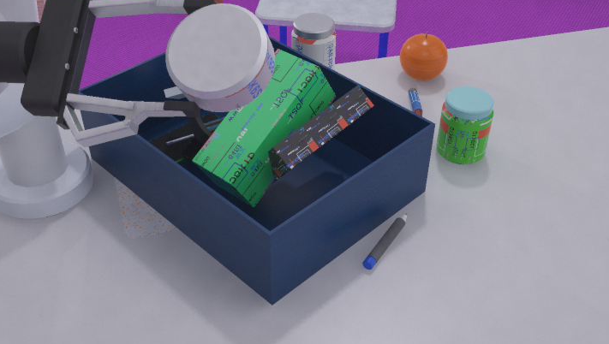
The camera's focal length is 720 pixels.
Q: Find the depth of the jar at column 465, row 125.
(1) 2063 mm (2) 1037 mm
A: 2
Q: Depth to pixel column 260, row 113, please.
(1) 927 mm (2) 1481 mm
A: 1
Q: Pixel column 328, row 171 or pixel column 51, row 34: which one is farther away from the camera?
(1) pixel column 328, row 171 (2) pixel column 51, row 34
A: 1
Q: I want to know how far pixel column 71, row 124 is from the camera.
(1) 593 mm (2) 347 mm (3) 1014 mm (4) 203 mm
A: 1
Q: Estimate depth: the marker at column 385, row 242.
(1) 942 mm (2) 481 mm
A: 1
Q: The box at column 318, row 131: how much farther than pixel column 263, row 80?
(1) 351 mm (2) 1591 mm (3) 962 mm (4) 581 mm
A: 1
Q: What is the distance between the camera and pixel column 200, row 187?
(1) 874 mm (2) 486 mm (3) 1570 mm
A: 1
